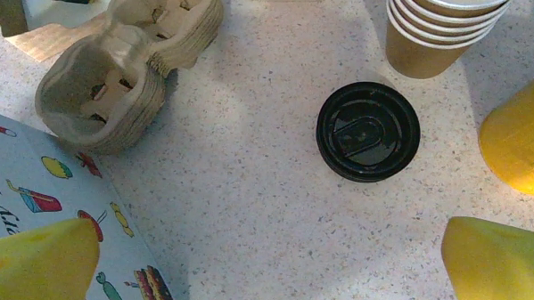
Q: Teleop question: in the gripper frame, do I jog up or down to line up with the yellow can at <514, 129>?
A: down
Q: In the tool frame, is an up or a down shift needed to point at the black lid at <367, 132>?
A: down
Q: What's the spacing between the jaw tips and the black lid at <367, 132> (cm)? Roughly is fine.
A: 25 cm
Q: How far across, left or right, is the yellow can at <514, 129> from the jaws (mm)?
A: 195 mm right
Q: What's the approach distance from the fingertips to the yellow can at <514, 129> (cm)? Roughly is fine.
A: 17 cm
